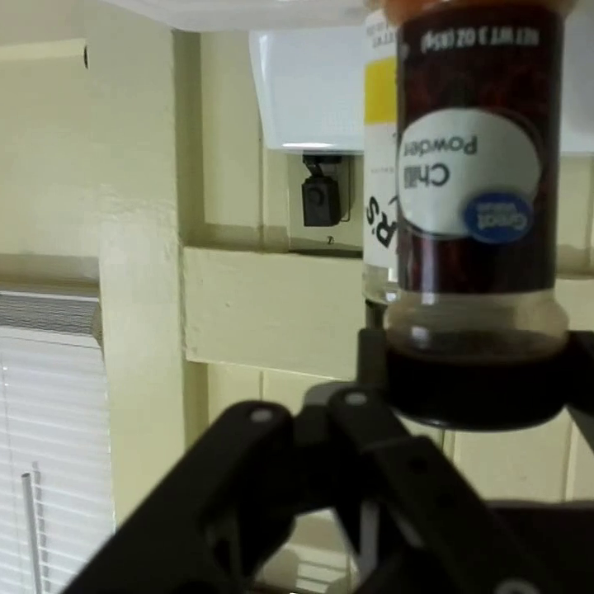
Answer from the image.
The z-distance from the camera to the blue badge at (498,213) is 14.7 centimeters.
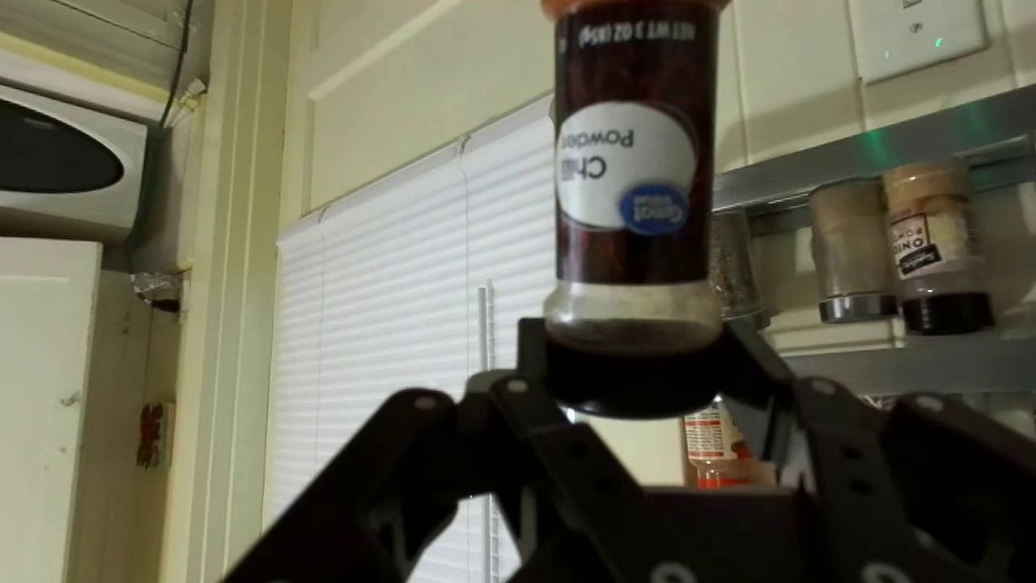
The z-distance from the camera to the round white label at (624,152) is 13.8 centimeters.
